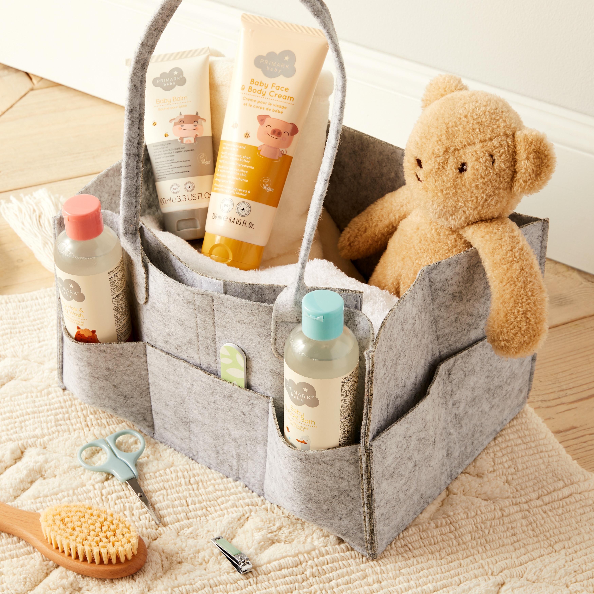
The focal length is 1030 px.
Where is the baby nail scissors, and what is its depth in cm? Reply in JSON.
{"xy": [121, 464], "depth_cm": 85.4}
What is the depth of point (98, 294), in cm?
79.7
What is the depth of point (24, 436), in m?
0.88
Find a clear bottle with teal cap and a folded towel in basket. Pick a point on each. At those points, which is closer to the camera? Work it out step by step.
Clear bottle with teal cap: at (321, 376), depth ≈ 71.0 cm
Folded towel in basket: at (286, 277), depth ≈ 80.5 cm
Comparison: 71.0 < 80.5
Answer: clear bottle with teal cap
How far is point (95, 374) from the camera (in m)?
0.85
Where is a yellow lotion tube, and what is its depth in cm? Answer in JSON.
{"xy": [261, 135], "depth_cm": 83.7}
